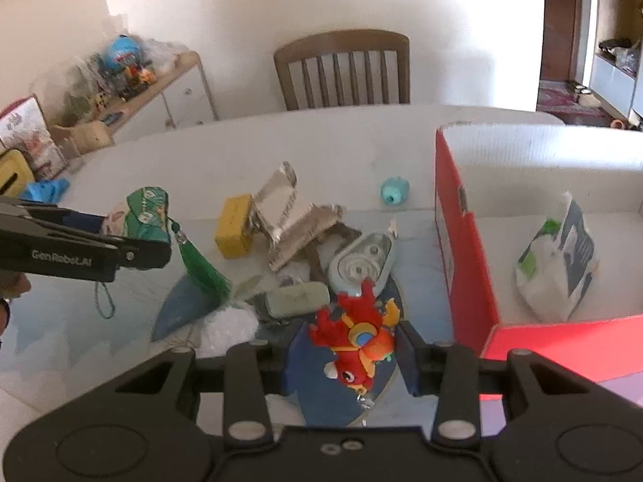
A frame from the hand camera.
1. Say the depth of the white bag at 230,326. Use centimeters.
27.5
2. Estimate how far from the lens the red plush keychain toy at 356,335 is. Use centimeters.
13.8
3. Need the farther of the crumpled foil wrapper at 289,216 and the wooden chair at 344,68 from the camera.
wooden chair
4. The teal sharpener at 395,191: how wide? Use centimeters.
3.3
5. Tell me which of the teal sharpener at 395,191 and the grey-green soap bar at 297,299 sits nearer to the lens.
grey-green soap bar
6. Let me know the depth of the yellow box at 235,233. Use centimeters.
34.9
